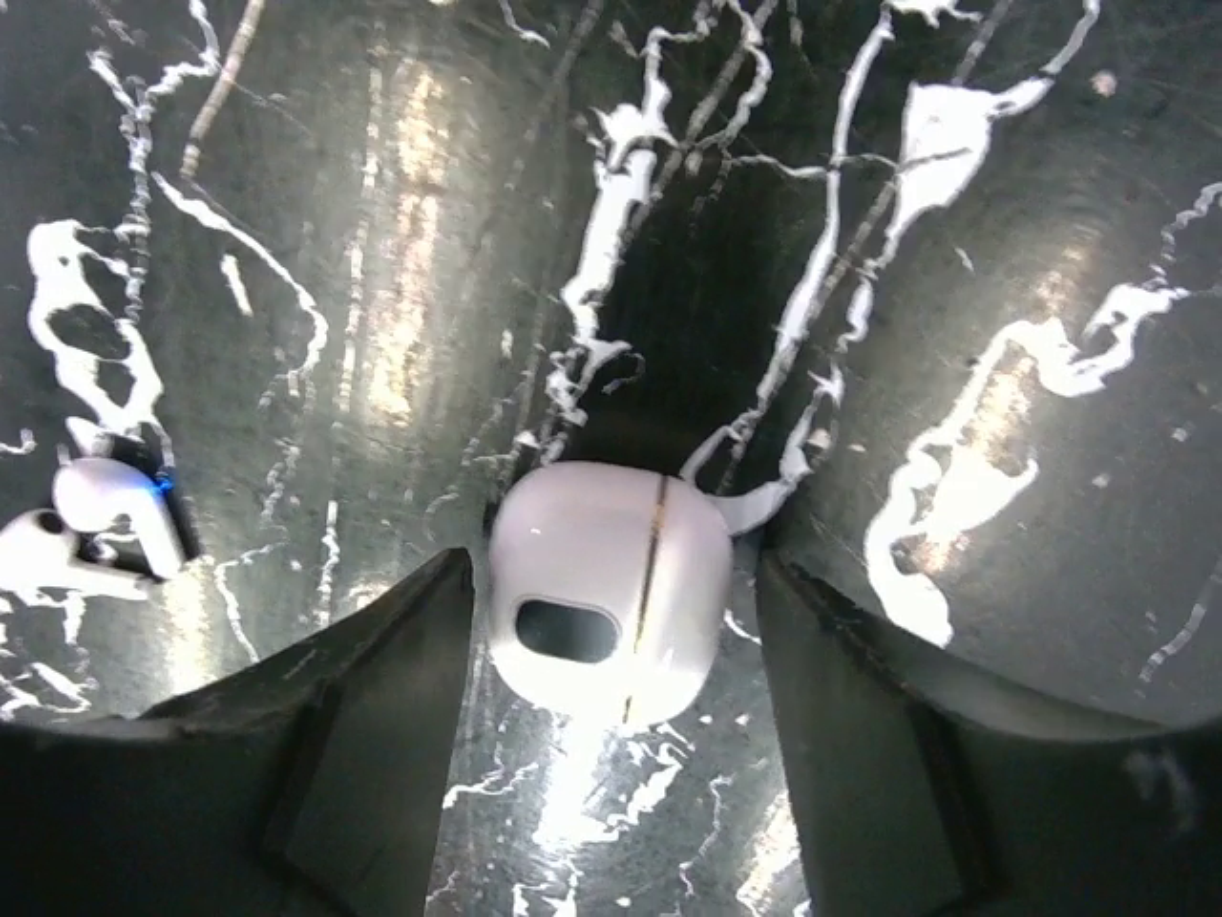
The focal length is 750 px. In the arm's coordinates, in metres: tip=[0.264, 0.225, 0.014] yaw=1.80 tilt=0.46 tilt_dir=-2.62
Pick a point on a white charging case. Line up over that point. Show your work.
White charging case: at (613, 558)
Going straight down, the gripper lands at: (609, 564)
Gap right in the image ≈ 0.004 m
Gap up in the image ≈ 0.011 m
Image right, in the arm's axes = (cos(yaw), sin(yaw)) = (cos(1.80), sin(1.80)) = (-0.227, 0.974)
Image up, in the arm's axes = (-sin(yaw), cos(yaw)) = (-0.974, -0.227)
Move = gap right × image right + gap up × image up = 0.004 × (-0.227, 0.974) + 0.011 × (-0.974, -0.227) = (-0.012, 0.001) m
Target = tip + move = (0.264, 0.225) + (-0.012, 0.001) = (0.252, 0.226) m
Length of the move = √((-0.012)² + 0.001²) = 0.012 m
Lined up before the move (within 0.02 m)? 0.012 < 0.02, so yes
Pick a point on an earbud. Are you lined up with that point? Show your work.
Earbud: at (96, 491)
Going straight down, the gripper lands at: (609, 564)
Gap right in the image ≈ -0.107 m
Gap up in the image ≈ 0.012 m
Image right, in the arm's axes = (cos(yaw), sin(yaw)) = (cos(1.80), sin(1.80)) = (-0.227, 0.974)
Image up, in the arm's axes = (-sin(yaw), cos(yaw)) = (-0.974, -0.227)
Move = gap right × image right + gap up × image up = -0.107 × (-0.227, 0.974) + 0.012 × (-0.974, -0.227) = (0.013, -0.107) m
Target = tip + move = (0.264, 0.225) + (0.013, -0.107) = (0.277, 0.118) m
Length of the move = √(0.013² + (-0.107)²) = 0.108 m
Lined up (within 0.02 m)? 0.108 ≥ 0.02, so no
